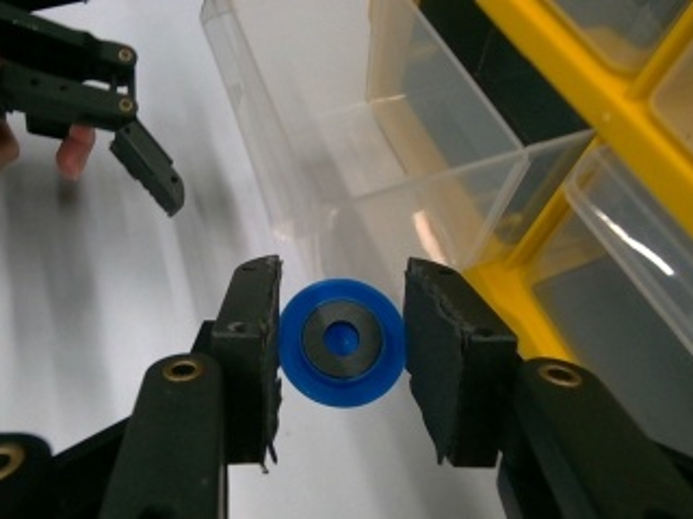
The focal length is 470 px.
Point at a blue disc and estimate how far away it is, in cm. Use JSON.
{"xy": [343, 327], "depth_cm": 8.7}
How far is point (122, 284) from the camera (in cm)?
24.2
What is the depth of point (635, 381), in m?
0.165
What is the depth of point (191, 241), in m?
0.254
